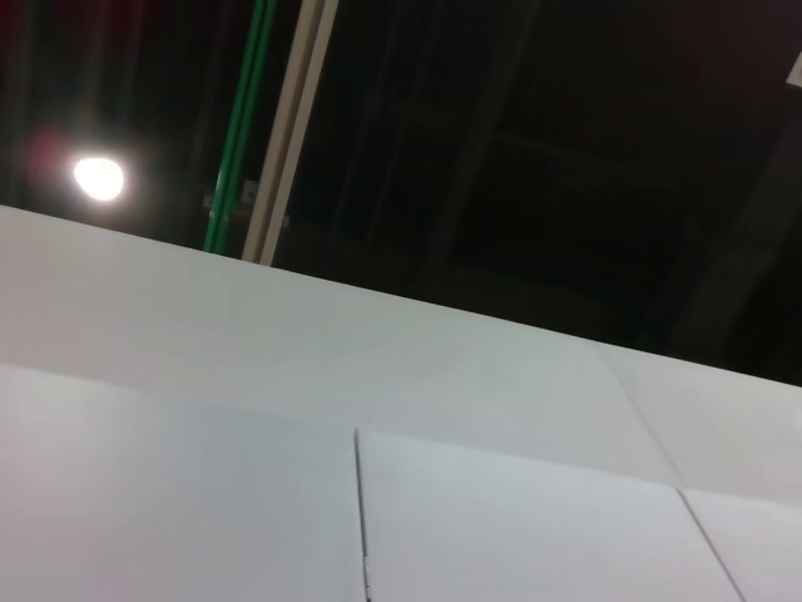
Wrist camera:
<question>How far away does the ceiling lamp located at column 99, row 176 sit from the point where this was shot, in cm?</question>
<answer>Approximately 226.6 cm.</answer>
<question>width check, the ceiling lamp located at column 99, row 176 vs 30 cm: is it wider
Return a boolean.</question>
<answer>False</answer>
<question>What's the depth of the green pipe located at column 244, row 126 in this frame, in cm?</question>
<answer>Approximately 222.5 cm.</answer>
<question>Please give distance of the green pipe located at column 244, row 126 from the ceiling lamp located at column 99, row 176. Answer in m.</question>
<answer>Approximately 0.461 m.</answer>
